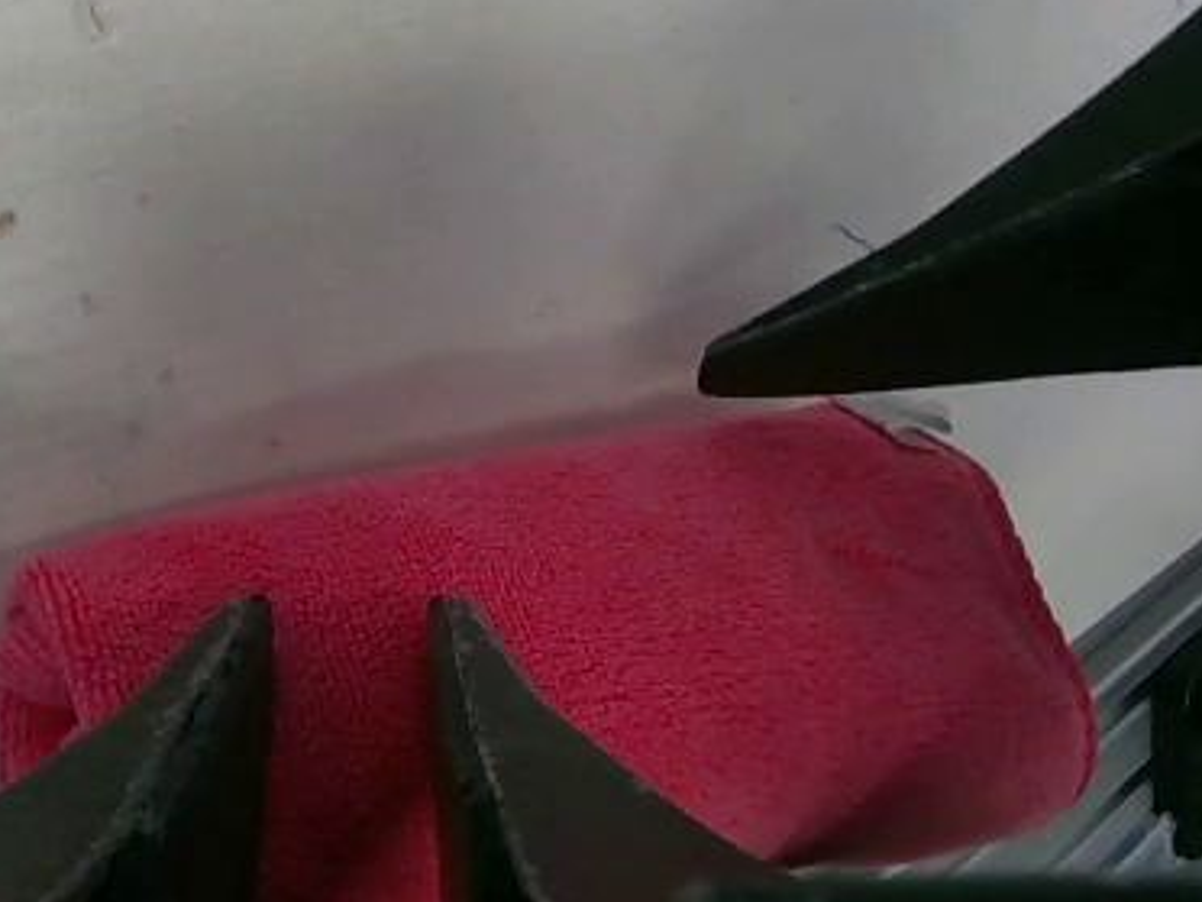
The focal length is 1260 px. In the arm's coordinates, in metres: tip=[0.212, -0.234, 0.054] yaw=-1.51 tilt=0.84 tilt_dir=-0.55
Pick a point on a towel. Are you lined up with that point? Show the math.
Towel: pixel (783, 612)
Spot straight below the gripper: (335, 603)
Gap right in the picture ≈ 0.061 m
Gap up in the picture ≈ -0.008 m
Picture right, in the arm's axes = (cos(yaw), sin(yaw)) = (cos(-1.51), sin(-1.51)) = (0.061, -0.998)
Picture up, in the arm's axes = (-sin(yaw), cos(yaw)) = (0.998, 0.061)
Move = gap right · picture right + gap up · picture up = 0.061 · (0.061, -0.998) + (-0.008) · (0.998, 0.061) = (-0.004, -0.061) m
Goal = tip + move = (0.212, -0.234) + (-0.004, -0.061) = (0.208, -0.295) m
Length of the move = √((-0.004)² + (-0.061)²) = 0.061 m
Lined up (within 0.02 m)? 0.061 ≥ 0.02, so no
